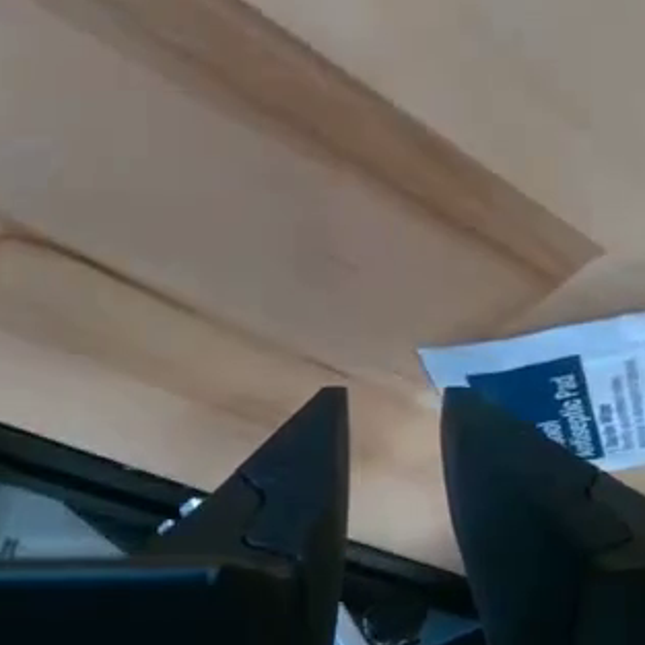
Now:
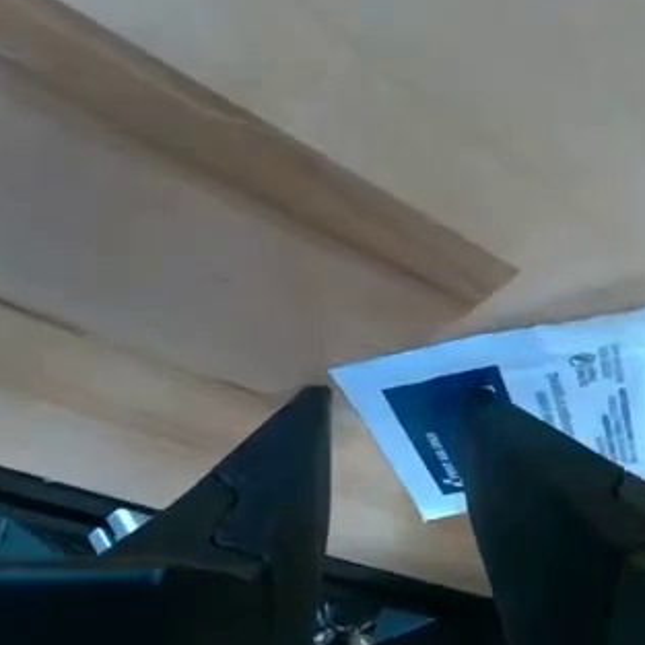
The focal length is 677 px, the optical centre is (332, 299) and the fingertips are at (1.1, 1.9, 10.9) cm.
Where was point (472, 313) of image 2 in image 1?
[558, 292]
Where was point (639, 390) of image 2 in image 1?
out of view
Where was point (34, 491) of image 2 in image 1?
[114, 480]
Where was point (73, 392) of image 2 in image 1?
[175, 373]
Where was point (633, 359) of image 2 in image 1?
out of view
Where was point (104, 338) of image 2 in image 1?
[215, 318]
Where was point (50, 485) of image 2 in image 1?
[131, 473]
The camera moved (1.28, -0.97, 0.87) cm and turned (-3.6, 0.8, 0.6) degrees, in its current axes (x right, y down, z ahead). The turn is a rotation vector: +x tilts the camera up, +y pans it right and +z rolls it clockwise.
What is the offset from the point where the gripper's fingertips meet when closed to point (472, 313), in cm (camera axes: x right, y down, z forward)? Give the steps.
Match in image 1: (558, 292)
Lens distortion: small
Without the rotation = (558, 292) rotated by (3.6, -0.8, -0.6) degrees = (548, 247)
Disparity in x = 548 - 472 = 76 px
Pixels from centre = 548 - 332 = 216 px
Depth = (focal length * move right - pixels from centre * move ahead) / disparity = (677 * 1.28 - 216 * 0.87) / 76 = (866.56 - 187.92) / 76 = 678.64 / 76 = 8.9 cm
Right of the camera = (x - centre x) * depth / focal length = (472 - 332) * 8.9 / 677 = 1.8 cm
Down from the camera = (y - centre y) * depth / focal length = (313 - 299) * 8.9 / 677 = 0.2 cm
From the fingertips = (right, down, depth) - fingertips = (1.8, 0.2, 8.9) - (1.1, 1.9, 10.9) = (0.7, -1.7, -2.0) cm
Is that point where the fingertips would close? no
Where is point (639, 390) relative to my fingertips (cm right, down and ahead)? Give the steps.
Match in image 1: out of view, so can't triangulate
Estimated depth: about 10.2 cm
Right of the camera = (x - centre x) * depth / focal length = (639 - 332) * 10.2 / 677 = 4.6 cm
Down from the camera = (y - centre y) * depth / focal length = (390 - 299) * 10.2 / 677 = 1.4 cm
From the fingertips = (right, down, depth) - fingertips = (4.6, 1.4, 10.2) - (1.1, 1.9, 10.9) = (3.5, -0.5, -0.7) cm
Is that point where the fingertips would close? maybe
